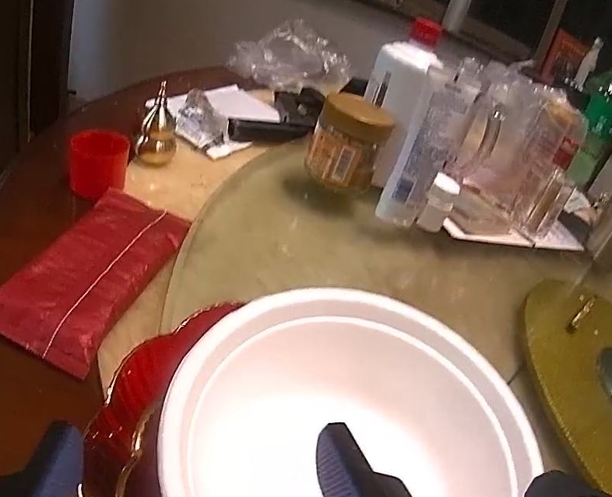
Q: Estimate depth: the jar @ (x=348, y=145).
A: about 43.7 cm
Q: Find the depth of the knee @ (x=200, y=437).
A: not in view
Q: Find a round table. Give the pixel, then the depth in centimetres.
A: (x=17, y=278), 27.3 cm
